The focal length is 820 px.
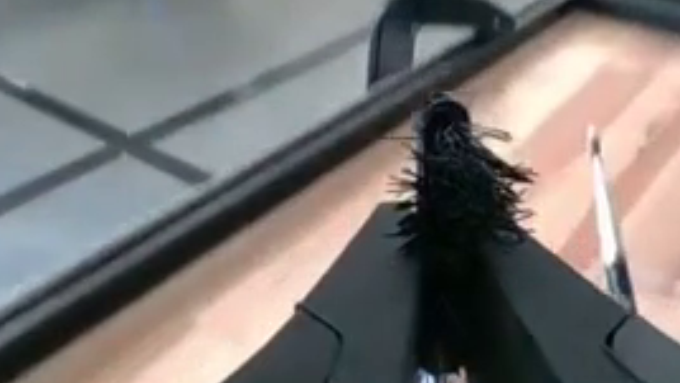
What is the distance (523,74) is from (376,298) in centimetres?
50.8

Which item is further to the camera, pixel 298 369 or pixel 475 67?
pixel 475 67

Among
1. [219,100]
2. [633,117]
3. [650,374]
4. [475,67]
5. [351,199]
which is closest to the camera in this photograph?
[650,374]

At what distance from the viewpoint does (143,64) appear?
265.5cm

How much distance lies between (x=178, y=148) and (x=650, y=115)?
181.0cm

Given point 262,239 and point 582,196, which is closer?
point 262,239

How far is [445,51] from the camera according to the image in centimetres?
55.9

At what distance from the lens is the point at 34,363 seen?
12.65 inches

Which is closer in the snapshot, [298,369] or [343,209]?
[298,369]

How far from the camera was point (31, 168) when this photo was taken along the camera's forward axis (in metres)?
2.104

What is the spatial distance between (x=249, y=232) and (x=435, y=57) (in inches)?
8.43

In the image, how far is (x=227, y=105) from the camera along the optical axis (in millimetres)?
2428

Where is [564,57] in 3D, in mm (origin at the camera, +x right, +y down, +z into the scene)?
(165, -99, 591)

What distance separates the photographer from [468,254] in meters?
0.092

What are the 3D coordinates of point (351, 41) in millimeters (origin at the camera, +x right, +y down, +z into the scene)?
(42, -532, 2876)

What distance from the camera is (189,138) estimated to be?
2256mm

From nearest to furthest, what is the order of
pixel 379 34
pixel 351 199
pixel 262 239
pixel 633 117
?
pixel 262 239 < pixel 351 199 < pixel 633 117 < pixel 379 34

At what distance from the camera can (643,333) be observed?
0.235 ft

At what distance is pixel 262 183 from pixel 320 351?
34.8 cm

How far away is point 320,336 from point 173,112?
2377 mm

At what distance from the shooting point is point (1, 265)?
5.816 feet

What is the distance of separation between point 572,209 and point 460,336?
13.54 inches

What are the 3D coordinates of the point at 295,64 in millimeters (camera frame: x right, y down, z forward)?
(-144, -421, 2692)
